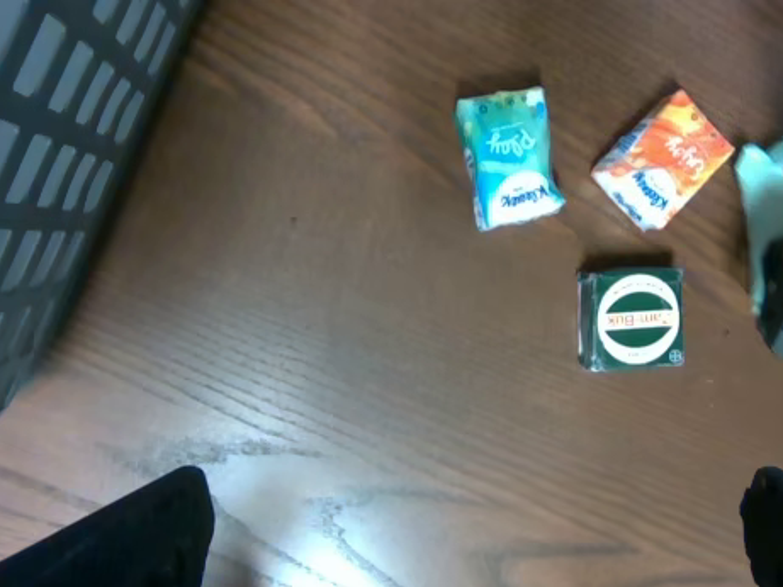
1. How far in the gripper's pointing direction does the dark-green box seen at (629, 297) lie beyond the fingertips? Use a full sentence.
Along where the gripper points, the separation between its tips and the dark-green box is 0.238 metres.
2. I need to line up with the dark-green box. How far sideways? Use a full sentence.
The left/right gap between the gripper fingers and the dark-green box measures 0.096 metres right.
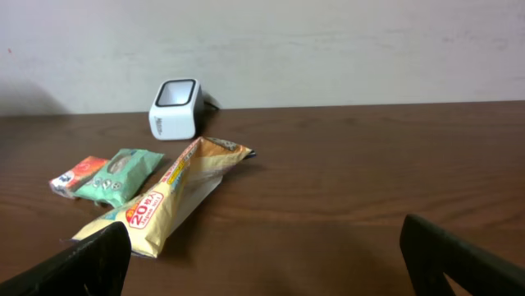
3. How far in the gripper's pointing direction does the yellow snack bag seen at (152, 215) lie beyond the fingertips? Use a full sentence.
Along where the gripper points, the separation between its tips and the yellow snack bag is 0.126 metres.
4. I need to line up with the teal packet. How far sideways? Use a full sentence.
The left/right gap between the gripper fingers and the teal packet measures 0.200 metres left.
